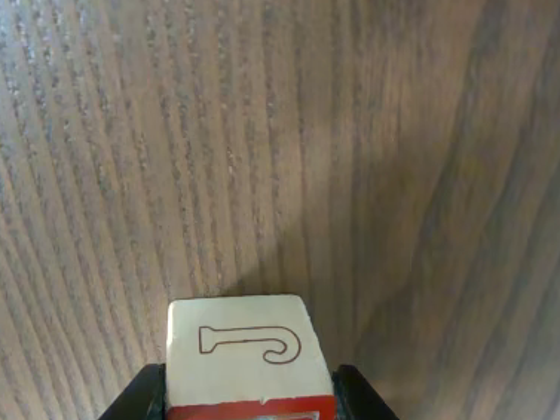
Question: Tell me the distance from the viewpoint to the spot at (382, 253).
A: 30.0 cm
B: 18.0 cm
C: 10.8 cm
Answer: C

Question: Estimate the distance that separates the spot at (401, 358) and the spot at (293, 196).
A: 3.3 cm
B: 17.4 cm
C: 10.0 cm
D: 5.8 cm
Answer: D

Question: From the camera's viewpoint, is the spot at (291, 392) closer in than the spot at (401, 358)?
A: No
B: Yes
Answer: B

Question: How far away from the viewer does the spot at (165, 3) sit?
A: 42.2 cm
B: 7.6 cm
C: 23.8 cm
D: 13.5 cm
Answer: B

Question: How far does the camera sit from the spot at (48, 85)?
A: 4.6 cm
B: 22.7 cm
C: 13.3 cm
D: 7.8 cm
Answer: D

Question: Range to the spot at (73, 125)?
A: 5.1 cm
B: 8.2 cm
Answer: B

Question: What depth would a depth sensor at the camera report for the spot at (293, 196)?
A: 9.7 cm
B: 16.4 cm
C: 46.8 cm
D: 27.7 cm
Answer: A

